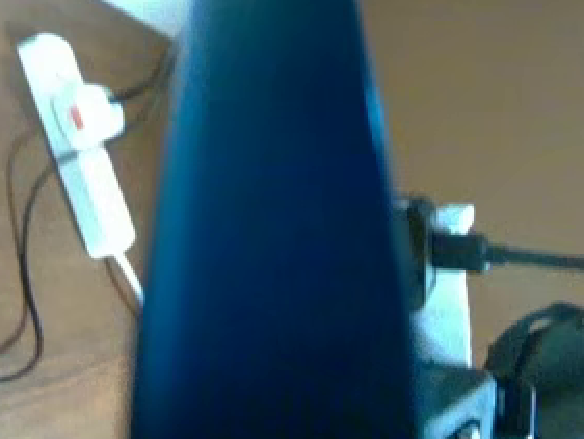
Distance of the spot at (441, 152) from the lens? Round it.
Close to 94 cm.

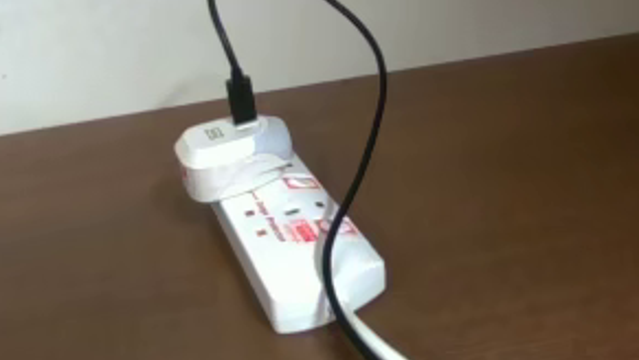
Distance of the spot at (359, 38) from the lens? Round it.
Close to 64 cm.

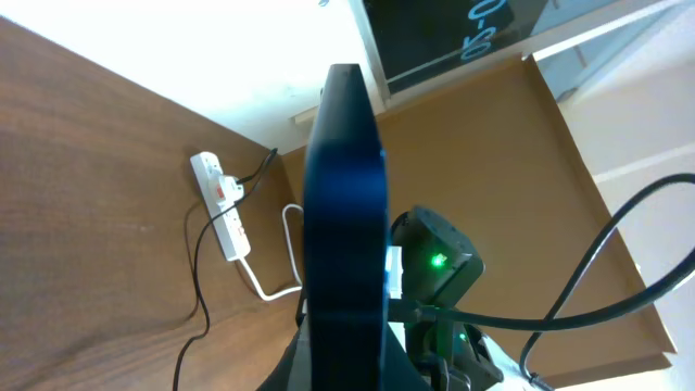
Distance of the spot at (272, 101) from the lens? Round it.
Close to 79 cm.

